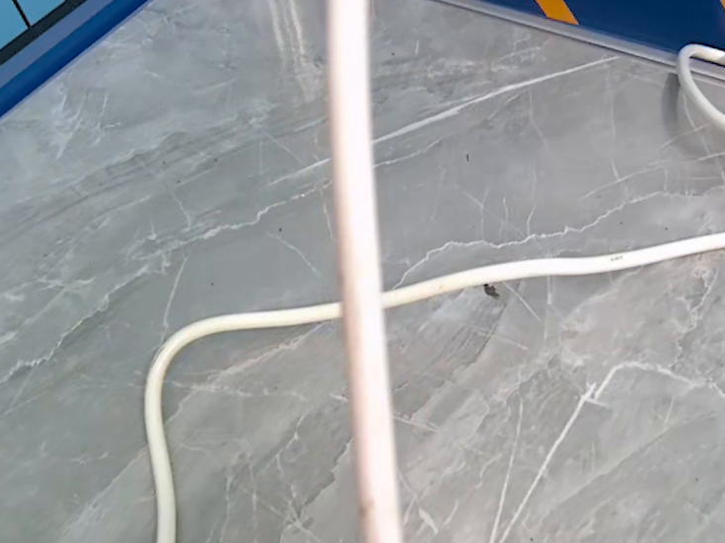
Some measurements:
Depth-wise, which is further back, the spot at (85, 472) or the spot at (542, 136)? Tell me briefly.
Farther: the spot at (542, 136)
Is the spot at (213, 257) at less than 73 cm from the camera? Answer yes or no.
yes
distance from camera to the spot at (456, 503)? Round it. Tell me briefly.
Around 26 cm.
